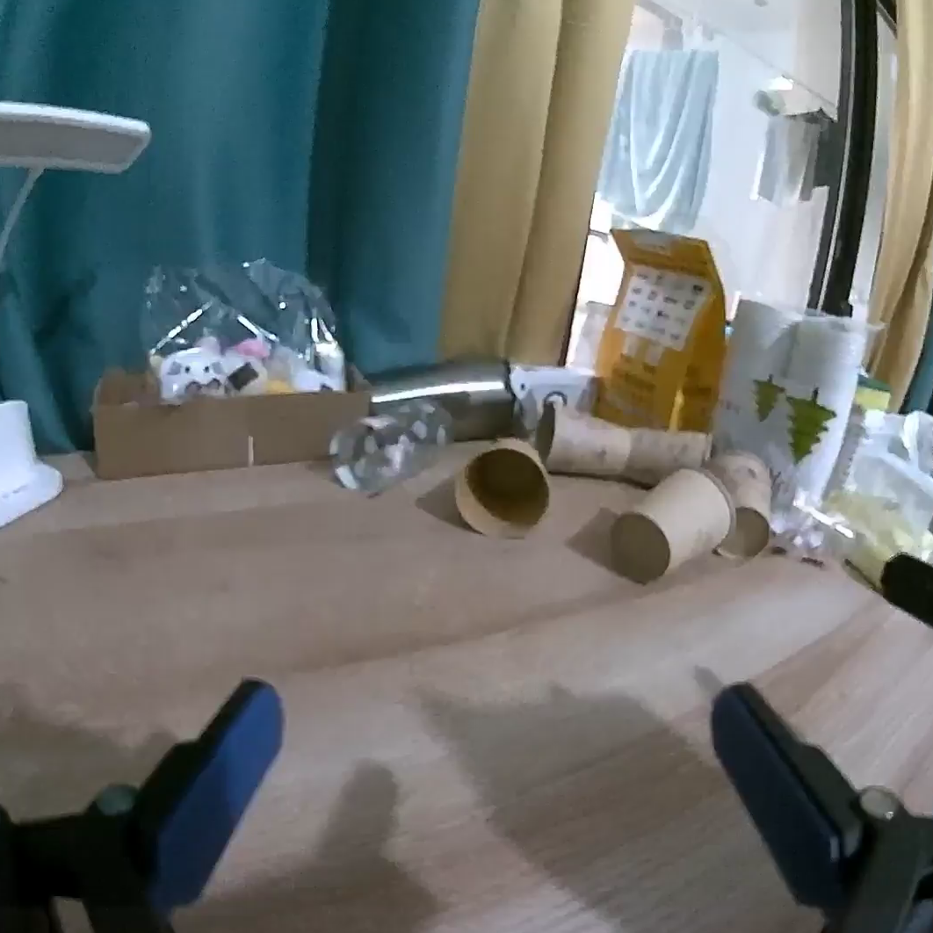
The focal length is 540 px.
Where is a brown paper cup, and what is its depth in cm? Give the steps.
Location: (503, 489)
Edge pixels: (470, 526), (538, 457)
Span in pixels = sqrt((538 - 470)^2 + (526 - 457)^2) = 97 px
Actual span ≈ 7.4 cm
Depth = focal length * actual span / span in pixels = 540 * 7.4 / 97 = 41.2 cm
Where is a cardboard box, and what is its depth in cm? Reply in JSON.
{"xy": [142, 437], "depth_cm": 38.3}
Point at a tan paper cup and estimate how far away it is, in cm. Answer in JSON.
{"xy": [742, 473], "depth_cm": 43.0}
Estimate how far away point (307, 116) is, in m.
0.400
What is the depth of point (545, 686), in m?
0.273
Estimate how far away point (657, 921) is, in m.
0.162
